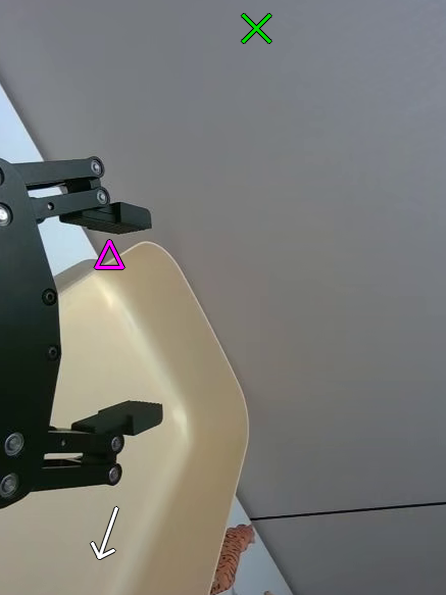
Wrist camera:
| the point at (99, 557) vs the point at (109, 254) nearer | point at (99, 557) |
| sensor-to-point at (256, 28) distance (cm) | 29 |
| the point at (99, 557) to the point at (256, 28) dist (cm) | 42 |
